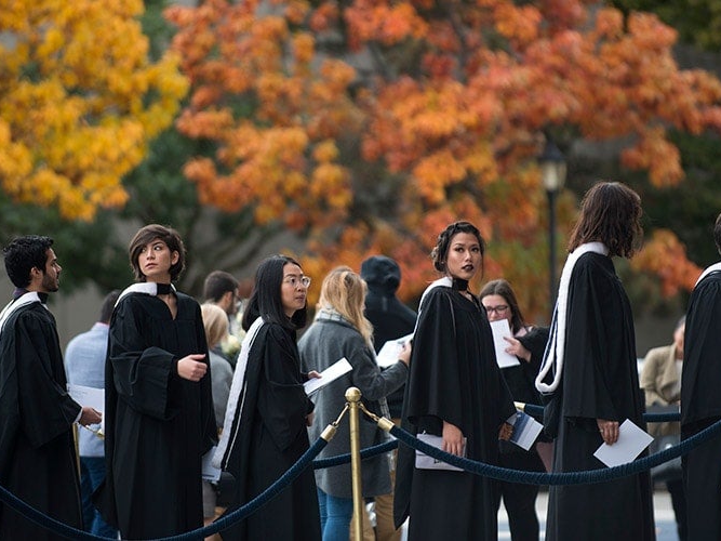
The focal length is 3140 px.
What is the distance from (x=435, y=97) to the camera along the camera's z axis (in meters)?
38.9

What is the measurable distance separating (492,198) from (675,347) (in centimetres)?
1574

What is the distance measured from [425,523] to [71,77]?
22277mm

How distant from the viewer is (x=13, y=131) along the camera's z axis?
38.2 m

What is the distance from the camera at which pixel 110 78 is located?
127ft

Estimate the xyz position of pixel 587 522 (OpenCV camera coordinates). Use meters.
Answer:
(1.16, 1.29, 16.06)

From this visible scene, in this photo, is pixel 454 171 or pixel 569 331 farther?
pixel 454 171

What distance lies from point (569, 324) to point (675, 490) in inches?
295

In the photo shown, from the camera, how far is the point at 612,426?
52.3 ft

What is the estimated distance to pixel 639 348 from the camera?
53538mm

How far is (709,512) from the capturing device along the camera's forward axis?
1666 centimetres

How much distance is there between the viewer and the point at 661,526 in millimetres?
27408

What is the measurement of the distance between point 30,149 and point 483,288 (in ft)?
55.7

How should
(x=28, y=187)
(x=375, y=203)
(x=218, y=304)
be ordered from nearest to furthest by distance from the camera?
1. (x=218, y=304)
2. (x=28, y=187)
3. (x=375, y=203)

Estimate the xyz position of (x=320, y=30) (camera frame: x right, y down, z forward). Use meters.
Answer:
(-0.56, -3.37, 44.16)

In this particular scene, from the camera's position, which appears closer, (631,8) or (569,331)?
(569,331)

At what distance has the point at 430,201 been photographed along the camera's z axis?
132 feet

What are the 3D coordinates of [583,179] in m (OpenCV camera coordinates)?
(3.41, -1.40, 48.01)

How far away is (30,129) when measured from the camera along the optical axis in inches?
1498

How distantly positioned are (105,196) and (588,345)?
2351cm

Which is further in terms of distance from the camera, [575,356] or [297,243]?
[297,243]

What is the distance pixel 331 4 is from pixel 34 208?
502 centimetres

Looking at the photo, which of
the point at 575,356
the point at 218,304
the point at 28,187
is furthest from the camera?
the point at 28,187
